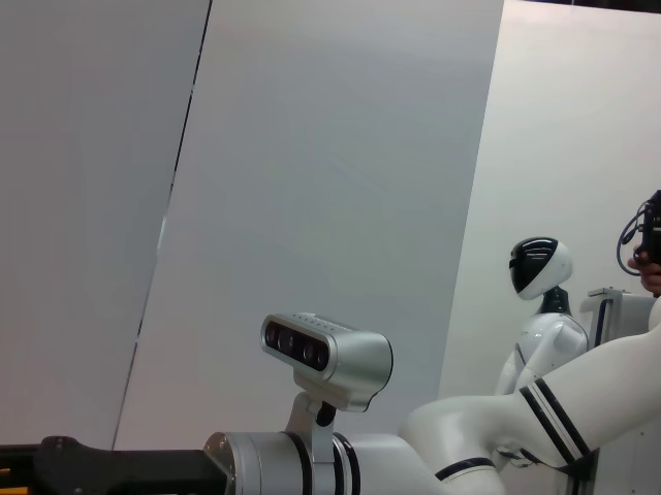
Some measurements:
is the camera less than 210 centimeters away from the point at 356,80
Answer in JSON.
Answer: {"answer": true}
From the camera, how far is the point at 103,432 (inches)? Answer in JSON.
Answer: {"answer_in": 31.8}
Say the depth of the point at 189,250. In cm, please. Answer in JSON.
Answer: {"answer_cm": 84.5}
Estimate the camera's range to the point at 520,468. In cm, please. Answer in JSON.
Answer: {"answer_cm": 238.0}
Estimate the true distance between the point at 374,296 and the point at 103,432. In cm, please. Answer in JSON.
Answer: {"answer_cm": 38.6}
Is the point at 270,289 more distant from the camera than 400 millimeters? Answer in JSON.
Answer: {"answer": true}
